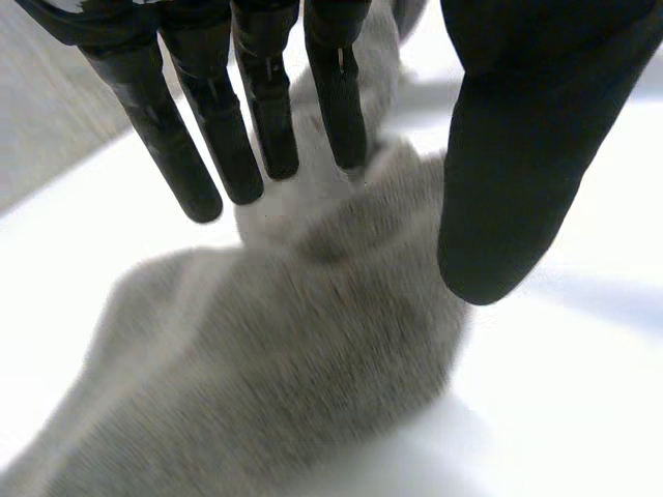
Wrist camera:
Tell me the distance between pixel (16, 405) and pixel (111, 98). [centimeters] 55.1cm
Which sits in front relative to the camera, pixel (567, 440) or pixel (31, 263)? Pixel (567, 440)
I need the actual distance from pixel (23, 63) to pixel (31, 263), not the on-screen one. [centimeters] 33.9cm
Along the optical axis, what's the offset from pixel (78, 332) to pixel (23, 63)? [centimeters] 23.8cm
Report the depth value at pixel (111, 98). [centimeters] 69.8cm
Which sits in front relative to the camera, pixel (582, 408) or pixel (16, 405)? Pixel (582, 408)
